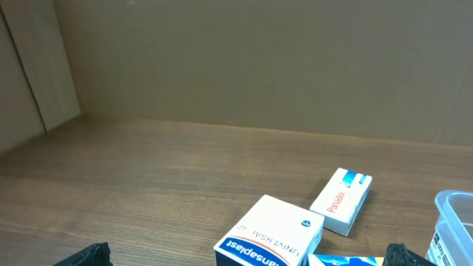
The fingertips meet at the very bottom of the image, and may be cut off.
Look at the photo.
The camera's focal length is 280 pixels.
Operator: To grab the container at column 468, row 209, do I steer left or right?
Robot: right
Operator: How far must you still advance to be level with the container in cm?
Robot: roughly 14.4cm
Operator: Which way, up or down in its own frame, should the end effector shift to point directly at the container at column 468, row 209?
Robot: down
